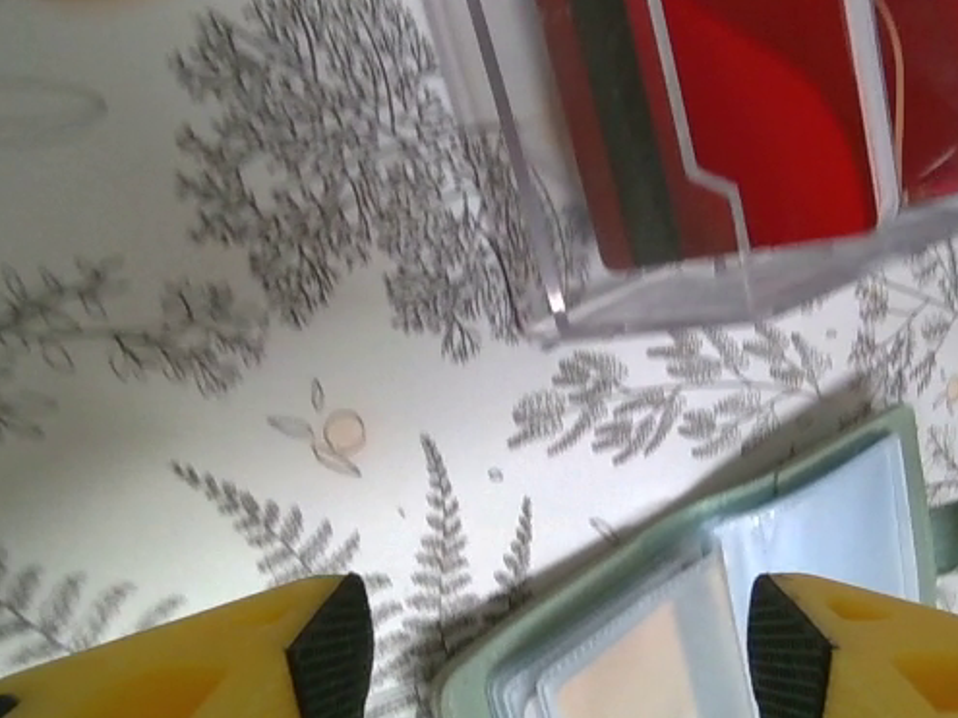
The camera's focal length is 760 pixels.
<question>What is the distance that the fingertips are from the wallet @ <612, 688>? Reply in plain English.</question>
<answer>The straight-line distance between the gripper tips and the wallet @ <612, 688> is 3.0 inches.</answer>
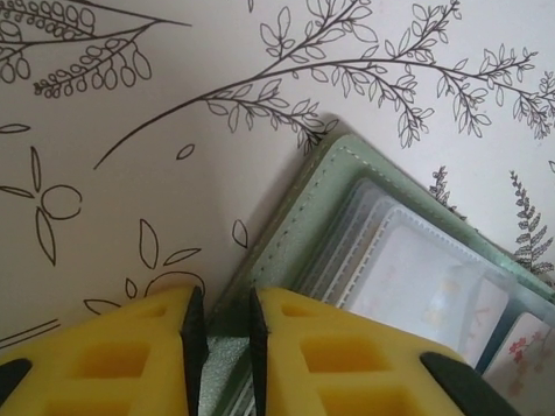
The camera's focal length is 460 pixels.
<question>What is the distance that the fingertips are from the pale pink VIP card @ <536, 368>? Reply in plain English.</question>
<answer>The straight-line distance between the gripper tips and the pale pink VIP card @ <536, 368> is 4.1 inches.</answer>
